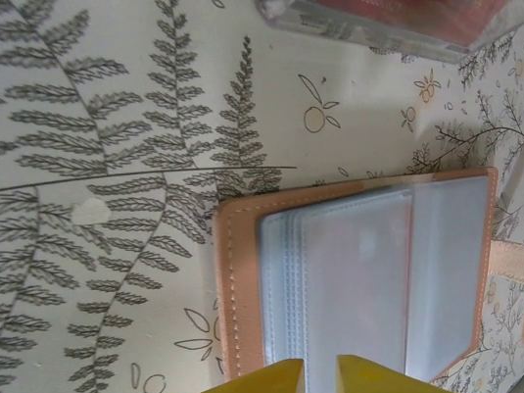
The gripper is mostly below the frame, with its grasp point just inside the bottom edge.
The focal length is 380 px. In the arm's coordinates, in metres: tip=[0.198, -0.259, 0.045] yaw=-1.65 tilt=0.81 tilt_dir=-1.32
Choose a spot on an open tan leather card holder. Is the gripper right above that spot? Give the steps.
Open tan leather card holder: at (237, 294)
Spot straight below the gripper: (265, 344)
Error right in the picture: about -0.006 m
Error up in the picture: about 0.017 m
Picture right, in the arm's axes = (cos(yaw), sin(yaw)) = (cos(-1.65), sin(-1.65)) = (-0.079, -0.997)
Picture up, in the arm's axes = (-sin(yaw), cos(yaw)) = (0.997, -0.079)
Move = error right * picture right + error up * picture up = -0.006 * (-0.079, -0.997) + 0.017 * (0.997, -0.079) = (0.017, 0.005) m
Goal = tip + move = (0.198, -0.259) + (0.017, 0.005) = (0.215, -0.254) m
Length of the move = sqrt(0.017^2 + 0.005^2) = 0.018 m
Lined up (within 0.02 m)? 0.018 < 0.02, so yes
